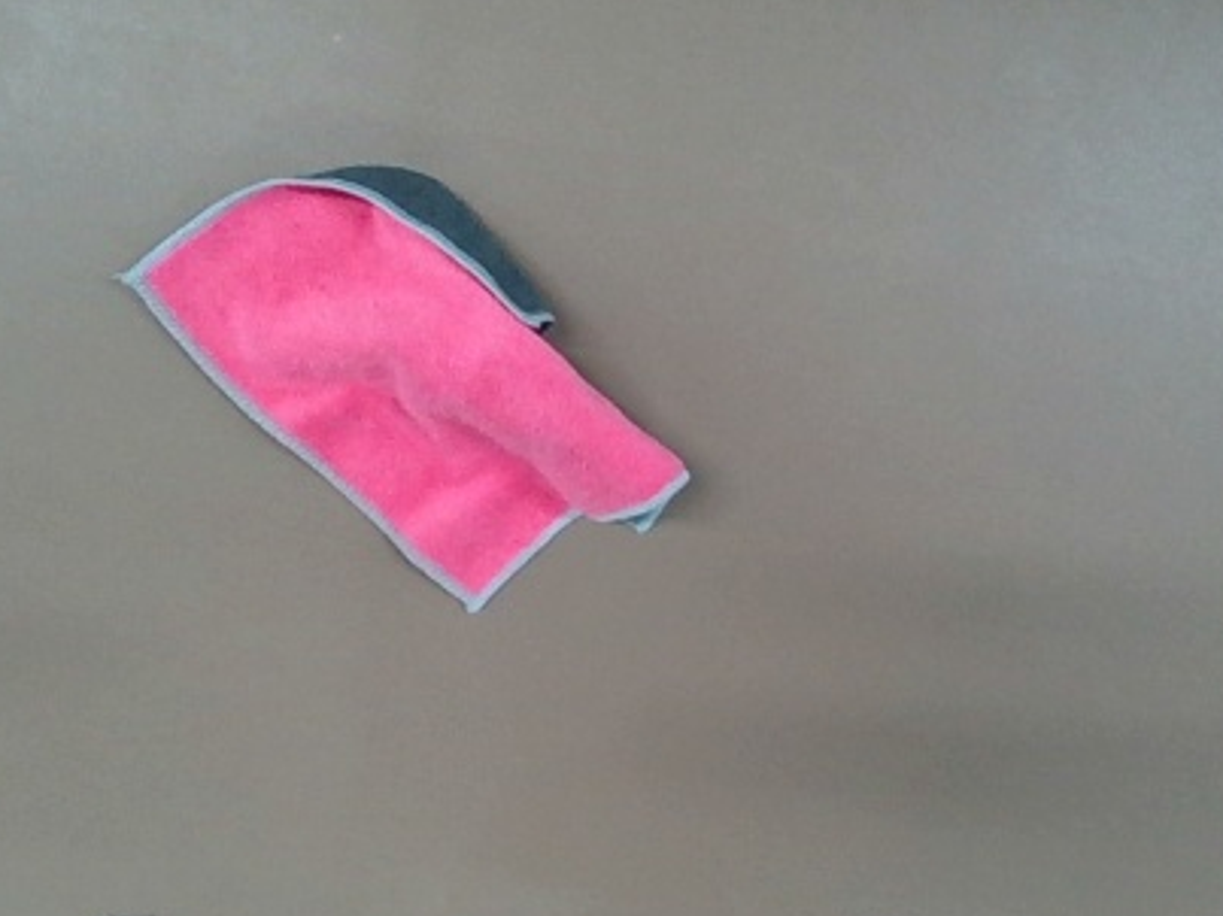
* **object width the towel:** 14.0 centimetres
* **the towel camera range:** 55.7 centimetres
